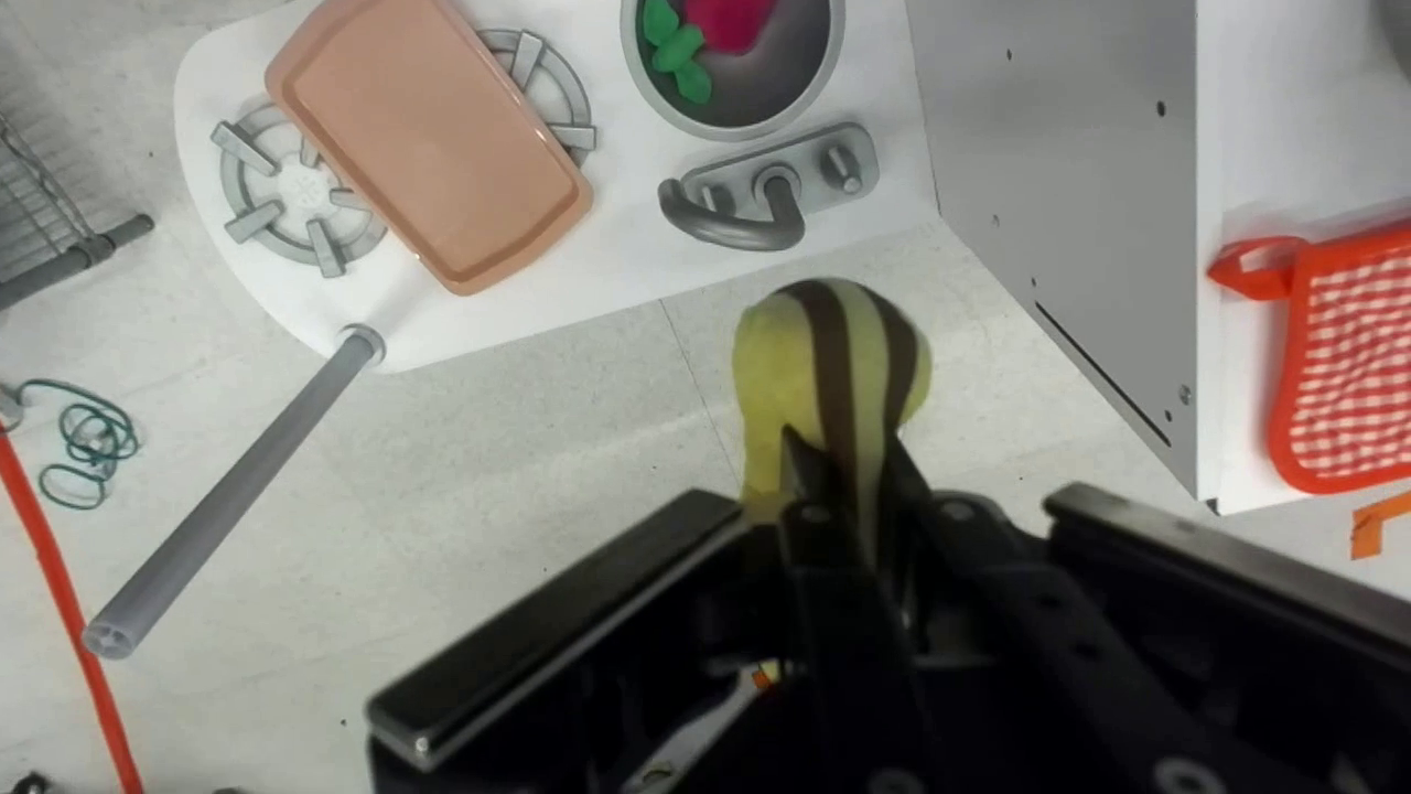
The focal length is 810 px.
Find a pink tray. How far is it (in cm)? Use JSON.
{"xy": [434, 149], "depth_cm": 62.2}
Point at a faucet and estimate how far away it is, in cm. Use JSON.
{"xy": [781, 200], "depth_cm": 59.8}
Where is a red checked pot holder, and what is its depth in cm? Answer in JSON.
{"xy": [1360, 365], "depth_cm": 29.0}
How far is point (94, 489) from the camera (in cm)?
141.2
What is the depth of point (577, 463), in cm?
135.8
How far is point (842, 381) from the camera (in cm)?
15.1
